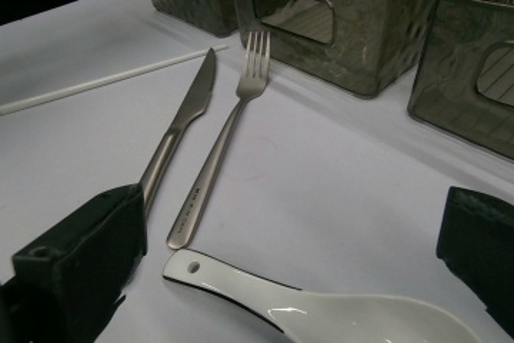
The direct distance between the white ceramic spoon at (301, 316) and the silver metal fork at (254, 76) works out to 195 mm.
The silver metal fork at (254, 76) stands 19 mm high.
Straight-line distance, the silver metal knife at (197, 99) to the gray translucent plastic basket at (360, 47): 126 mm.
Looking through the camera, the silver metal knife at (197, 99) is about 247 mm away.
